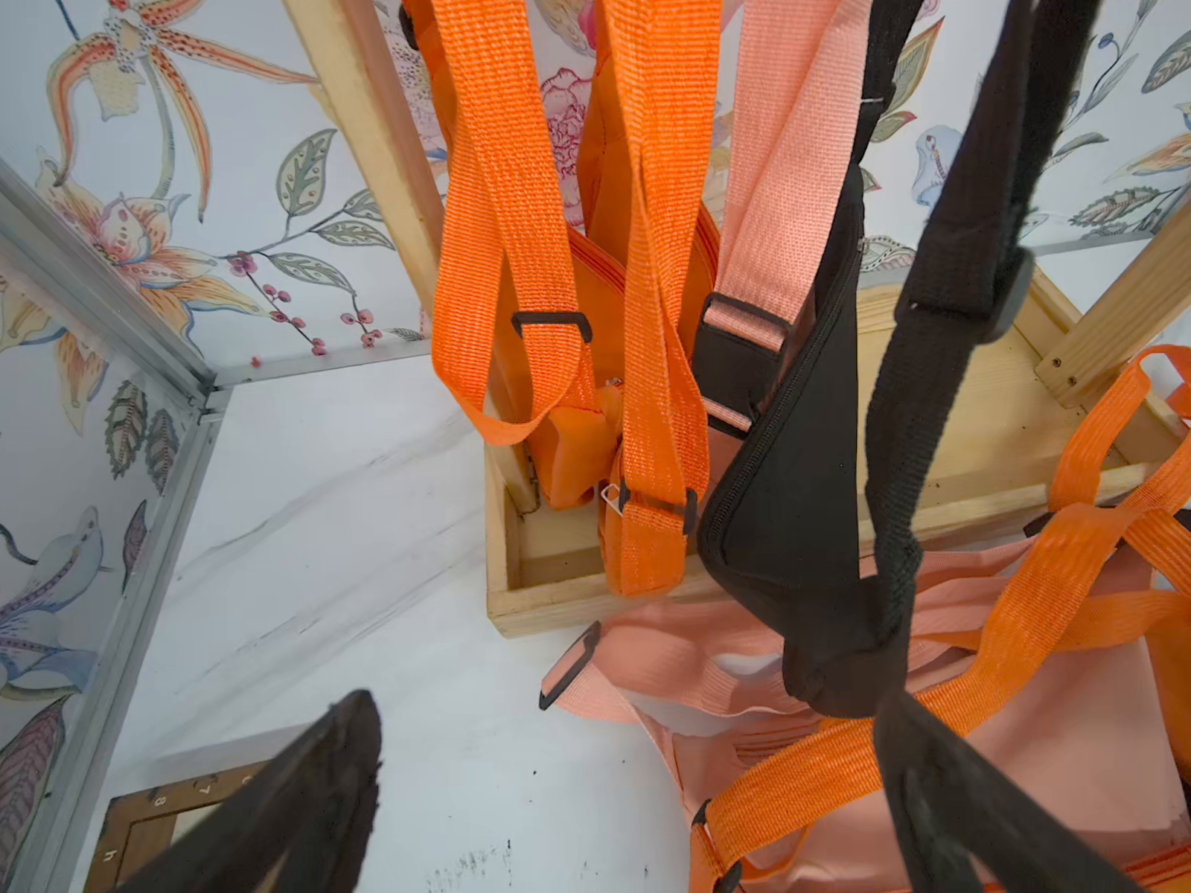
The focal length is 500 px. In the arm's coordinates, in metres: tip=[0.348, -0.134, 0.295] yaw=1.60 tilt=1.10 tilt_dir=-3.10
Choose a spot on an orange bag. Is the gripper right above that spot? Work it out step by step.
Orange bag: pixel (564, 314)
Going straight down, the gripper lands at: (637, 794)
Offset right in the picture ≈ -0.024 m
Offset up in the picture ≈ 0.129 m
Picture right, in the arm's axes = (cos(yaw), sin(yaw)) = (cos(1.60), sin(1.60)) = (-0.029, 1.000)
Picture up, in the arm's axes = (-sin(yaw), cos(yaw)) = (-1.000, -0.029)
Move = offset right * picture right + offset up * picture up = -0.024 * (-0.029, 1.000) + 0.129 * (-1.000, -0.029) = (-0.128, -0.028) m
Goal = tip + move = (0.348, -0.134) + (-0.128, -0.028) = (0.220, -0.162) m
Distance to move = sqrt((-0.128)^2 + (-0.028)^2) = 0.131 m
Lined up (within 0.02 m)? 0.131 >= 0.02, so no
